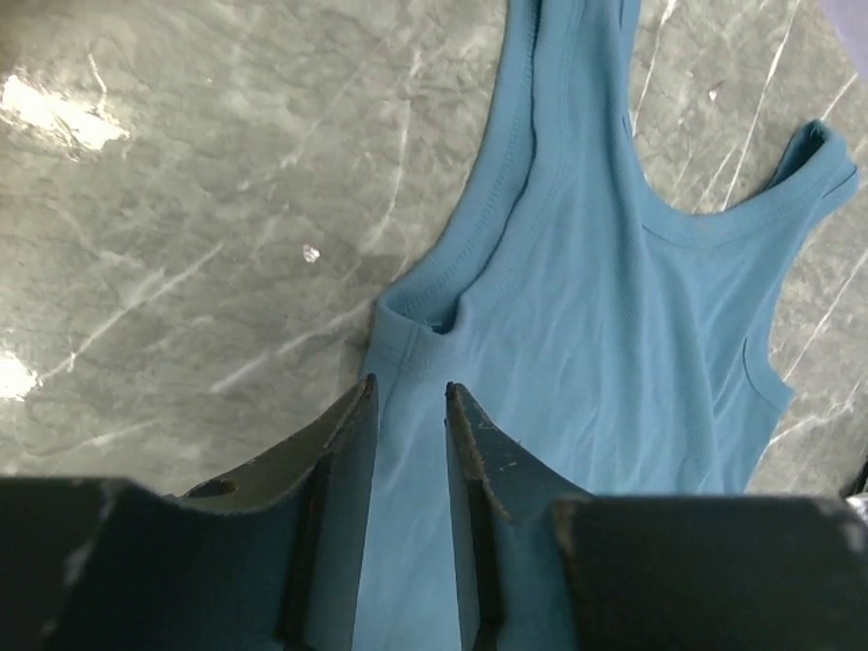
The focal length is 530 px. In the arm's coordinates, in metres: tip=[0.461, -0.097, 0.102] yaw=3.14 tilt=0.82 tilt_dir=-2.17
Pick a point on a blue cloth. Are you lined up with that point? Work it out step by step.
Blue cloth: pixel (601, 315)
Where the gripper would land if lowered vertically: (312, 330)
Offset right in the image ≈ 0.166 m
Offset up in the image ≈ -0.009 m (as if seen from straight overhead; perspective puts the point's pixel above the landing spot)
Image right, in the arm's axes = (cos(yaw), sin(yaw)) = (cos(3.14), sin(3.14)) = (-1.000, 0.002)
Image up, in the arm's axes = (-sin(yaw), cos(yaw)) = (-0.002, -1.000)
Move = offset right × image right + offset up × image up = 0.166 × (-1.000, 0.002) + (-0.009) × (-0.002, -1.000) = (-0.166, 0.009) m
New position = tip + move = (0.461, -0.097) + (-0.166, 0.009) = (0.295, -0.088) m
Distance to move = √((-0.166)² + 0.009²) = 0.166 m
Lined up (within 0.02 m)? 0.166 ≥ 0.02, so no
